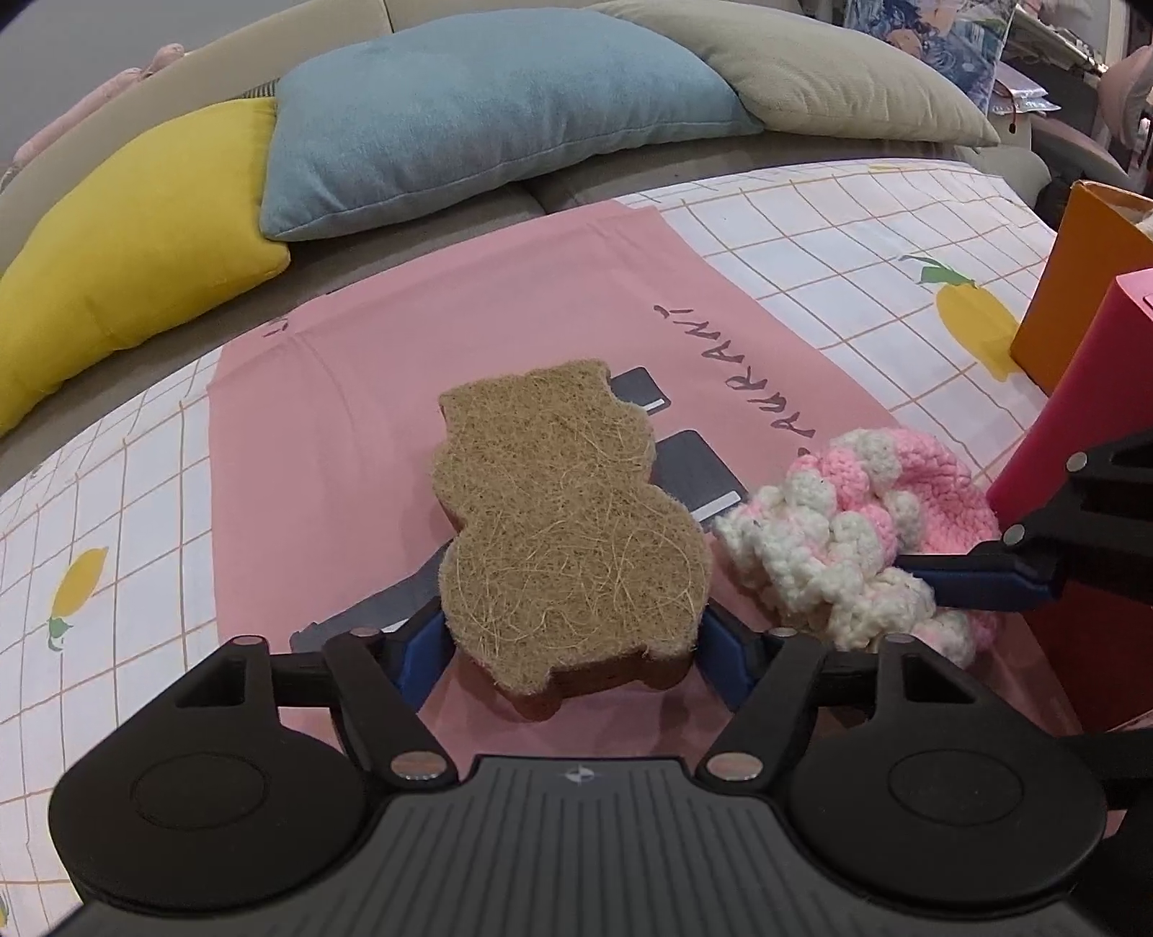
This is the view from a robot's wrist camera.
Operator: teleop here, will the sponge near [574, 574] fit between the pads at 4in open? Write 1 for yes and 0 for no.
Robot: 1
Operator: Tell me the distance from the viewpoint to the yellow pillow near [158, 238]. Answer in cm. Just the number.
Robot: 27.0
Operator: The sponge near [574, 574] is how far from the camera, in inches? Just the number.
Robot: 5.4
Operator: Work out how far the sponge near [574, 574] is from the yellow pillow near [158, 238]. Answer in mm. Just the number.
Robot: 388
